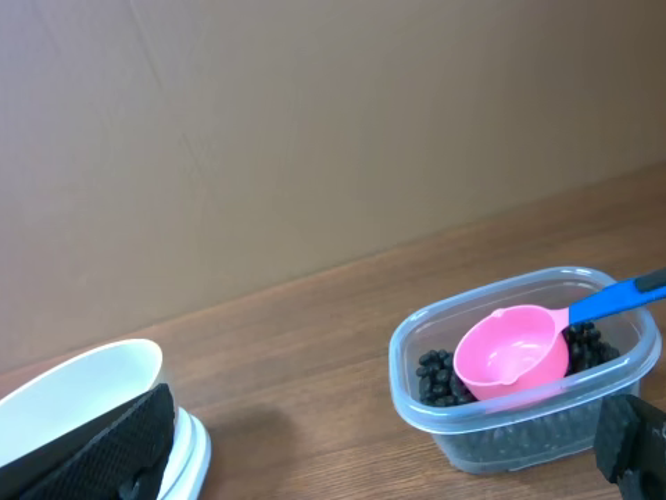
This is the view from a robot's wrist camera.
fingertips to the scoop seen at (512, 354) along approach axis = 178mm
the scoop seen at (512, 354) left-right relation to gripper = right
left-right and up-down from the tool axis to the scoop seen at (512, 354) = 81mm to the right, 122mm down
